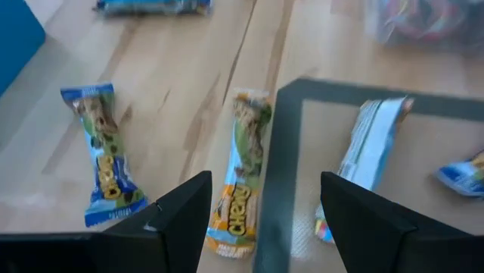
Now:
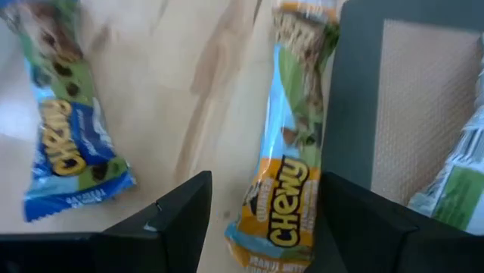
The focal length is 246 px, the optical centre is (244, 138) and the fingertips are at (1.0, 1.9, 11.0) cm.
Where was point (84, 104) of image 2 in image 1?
[120, 157]
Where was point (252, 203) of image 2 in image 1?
[218, 210]
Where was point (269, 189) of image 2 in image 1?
[227, 201]
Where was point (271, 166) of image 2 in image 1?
[229, 189]
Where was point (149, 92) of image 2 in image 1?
[157, 149]
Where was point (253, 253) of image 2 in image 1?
[220, 242]
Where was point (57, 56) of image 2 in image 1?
[105, 129]
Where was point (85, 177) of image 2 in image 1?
[120, 200]
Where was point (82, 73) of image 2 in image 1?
[118, 139]
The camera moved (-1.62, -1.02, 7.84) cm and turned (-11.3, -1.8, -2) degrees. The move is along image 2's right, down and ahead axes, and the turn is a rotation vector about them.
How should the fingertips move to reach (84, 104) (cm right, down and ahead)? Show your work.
In image 1: (120, 157)
Lens distortion: small
Without the rotation = (120, 157) rotated by (11.3, 1.8, 2) degrees = (129, 104)
Parallax in x = 129 − 84 = 45 px
Pixels from centre = 129 − 244 = -115 px
Depth = (focal length × move right − pixels from centre × move ahead) / parallax = (246 × (-1.62) − (-115) × 7.84) / 45 = (-398.52 − (-901.6)) / 45 = 503.08 / 45 = 11.2 cm
Right of the camera = (x − centre x) × depth / focal length = (84 − 244) × 11.2 / 246 = -7.3 cm
Down from the camera = (y − centre y) × depth / focal length = (104 − 138) × 11.2 / 246 = -1.5 cm
Offset = (right, down, depth) − fingertips = (-7.3, -1.5, 11.2) − (1.0, 1.9, 11.0) = (-8.3, -3.4, 0.2) cm
Would closing now pinch that exact spot? no
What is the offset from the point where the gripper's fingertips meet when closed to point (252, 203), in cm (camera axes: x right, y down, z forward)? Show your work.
In image 1: (218, 210)
Lens distortion: small
Without the rotation = (218, 210) rotated by (11.3, 1.8, 2) degrees = (225, 159)
Parallax in y = 159 − 203 = -44 px
Pixels from centre = 159 − 138 = 21 px
Depth = (focal length × move down − pixels from centre × move ahead) / parallax = (246 × (-1.02) − 21 × 7.84) / (-44) = (-250.92 − 164.64) / (-44) = -415.56 / (-44) = 9.4 cm
Right of the camera = (x − centre x) × depth / focal length = (252 − 244) × 9.4 / 246 = 0.3 cm
Down from the camera = (y − centre y) × depth / focal length = (203 − 138) × 9.4 / 246 = 2.5 cm
Offset = (right, down, depth) − fingertips = (0.3, 2.5, 9.4) − (1.0, 1.9, 11.0) = (-0.7, 0.6, -1.6) cm
Would closing now pinch that exact spot? yes
